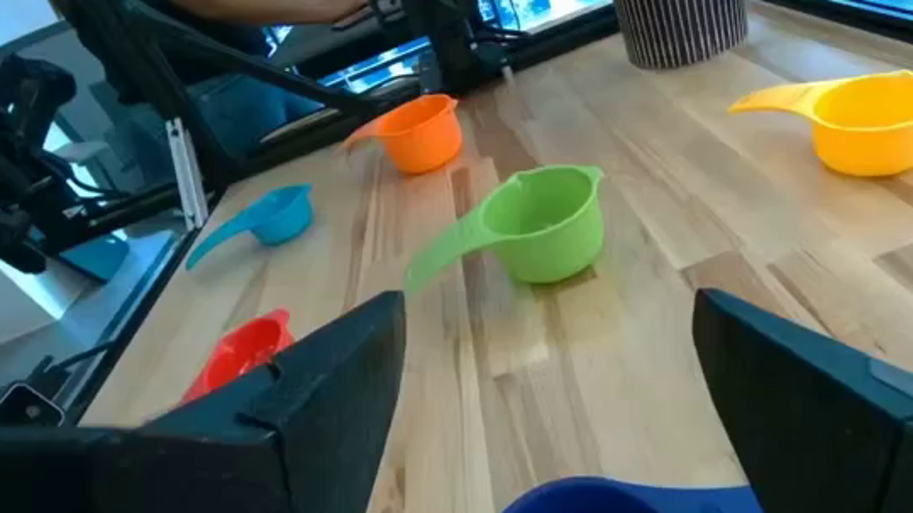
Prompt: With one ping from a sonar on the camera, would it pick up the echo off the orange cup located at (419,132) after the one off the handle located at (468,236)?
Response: yes

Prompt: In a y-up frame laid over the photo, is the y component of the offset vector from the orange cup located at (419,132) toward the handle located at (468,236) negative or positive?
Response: negative

